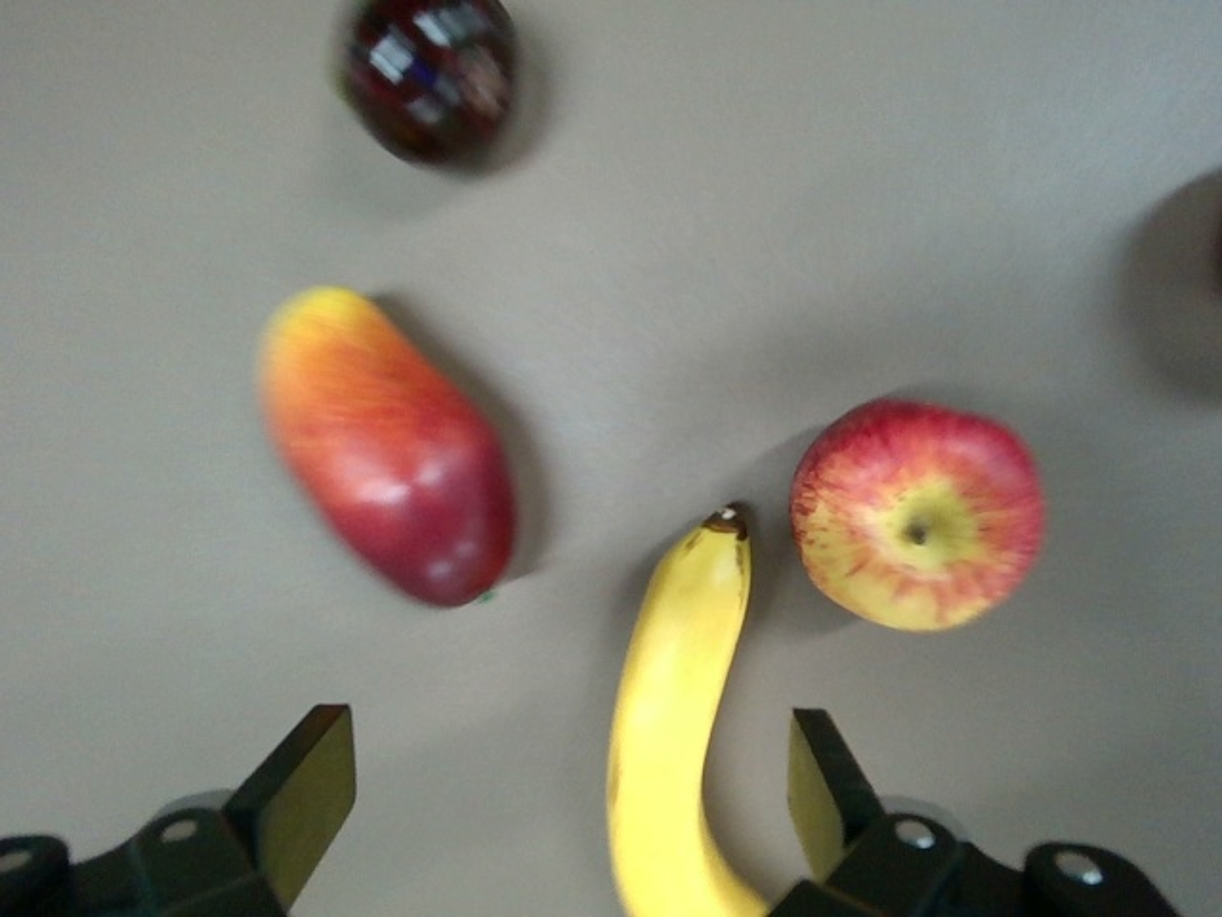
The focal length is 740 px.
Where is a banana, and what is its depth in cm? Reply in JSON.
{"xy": [673, 870], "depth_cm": 26.6}
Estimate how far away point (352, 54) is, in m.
0.233
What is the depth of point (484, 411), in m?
0.291
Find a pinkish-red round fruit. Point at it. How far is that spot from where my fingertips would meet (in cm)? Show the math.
Where the fingertips would meet: pixel (570, 746), depth ≈ 16.4 cm
Pinkish-red round fruit: pixel (426, 65), depth ≈ 23.0 cm
Ahead = object depth - fingertip depth = 23.0 - 16.4 = 6.6 cm
Right of the fingertips ≈ -4.9 cm
Down from the fingertips ≈ -18.7 cm
Distance = sqrt(ahead^2 + right^2 + down^2) = sqrt(6.6^2 + (-4.9)^2 + (-18.7)^2) = 20.4 cm
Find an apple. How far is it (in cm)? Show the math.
Position in the image: (913, 495)
Opposite edges: (793, 485), (1038, 546)
Size in the image = sqrt((1038 - 793)^2 + (546 - 485)^2) = 252 px
Actual size ≈ 7.1 cm
Depth = focal length * actual size / size in the image = 740 * 7.1 / 252 = 20.8 cm
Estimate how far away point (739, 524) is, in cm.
26.4
